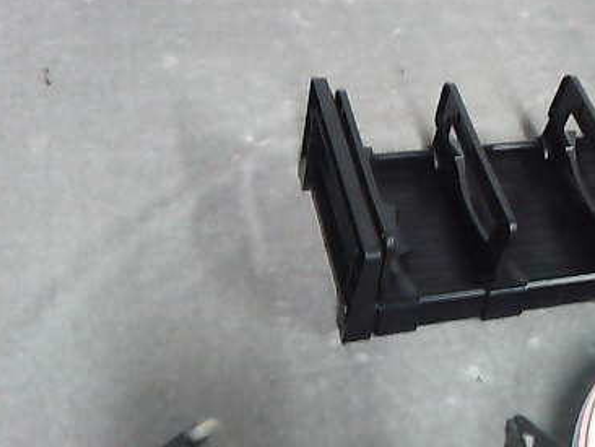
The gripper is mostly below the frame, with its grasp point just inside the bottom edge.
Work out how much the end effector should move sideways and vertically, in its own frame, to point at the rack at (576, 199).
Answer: 130 millimetres to the right / 48 millimetres down
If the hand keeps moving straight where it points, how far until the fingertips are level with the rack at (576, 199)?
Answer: 330 millimetres
